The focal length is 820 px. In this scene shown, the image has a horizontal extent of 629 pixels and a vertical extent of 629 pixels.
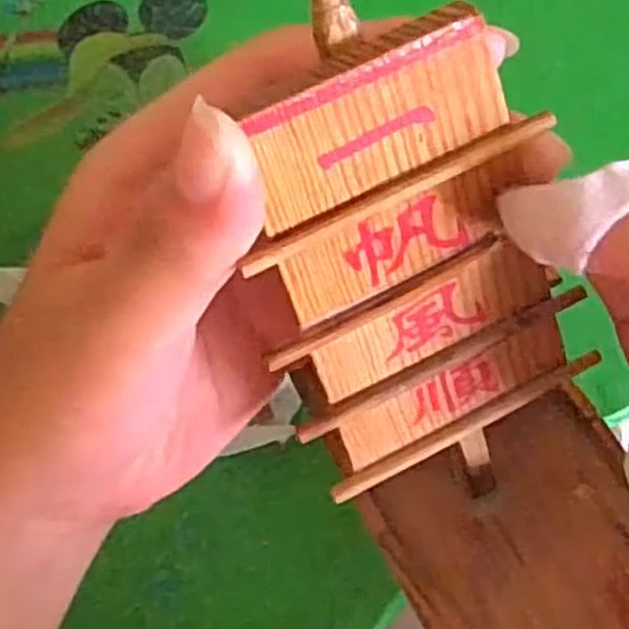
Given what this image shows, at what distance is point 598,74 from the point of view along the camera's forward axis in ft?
1.204

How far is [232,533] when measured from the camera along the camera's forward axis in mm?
318

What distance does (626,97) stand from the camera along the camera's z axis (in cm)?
36.3

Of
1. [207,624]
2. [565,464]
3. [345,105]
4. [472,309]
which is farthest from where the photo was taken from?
[207,624]

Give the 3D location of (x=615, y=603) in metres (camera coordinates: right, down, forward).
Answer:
(0.068, 0.064, 0.190)

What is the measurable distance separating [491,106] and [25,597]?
0.480 feet

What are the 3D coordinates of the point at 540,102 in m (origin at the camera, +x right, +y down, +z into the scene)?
(0.103, -0.097, 0.363)

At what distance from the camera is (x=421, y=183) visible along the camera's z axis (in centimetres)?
13.7

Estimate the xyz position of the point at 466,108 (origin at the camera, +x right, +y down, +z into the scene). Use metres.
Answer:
(0.025, -0.034, 0.133)

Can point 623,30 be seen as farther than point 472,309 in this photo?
Yes

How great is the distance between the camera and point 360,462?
6.98 inches

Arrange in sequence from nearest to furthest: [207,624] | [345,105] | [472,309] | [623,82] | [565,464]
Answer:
1. [345,105]
2. [472,309]
3. [565,464]
4. [207,624]
5. [623,82]

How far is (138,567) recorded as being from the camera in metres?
0.316

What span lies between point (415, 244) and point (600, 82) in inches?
10.39

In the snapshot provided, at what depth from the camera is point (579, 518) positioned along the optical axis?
0.205m

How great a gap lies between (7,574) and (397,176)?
0.395 ft

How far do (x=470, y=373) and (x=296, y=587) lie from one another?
169 mm

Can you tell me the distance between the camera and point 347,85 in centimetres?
12.2

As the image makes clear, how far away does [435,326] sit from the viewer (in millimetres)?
161

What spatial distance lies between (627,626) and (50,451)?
0.419 feet

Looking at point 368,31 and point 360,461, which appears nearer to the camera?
point 368,31
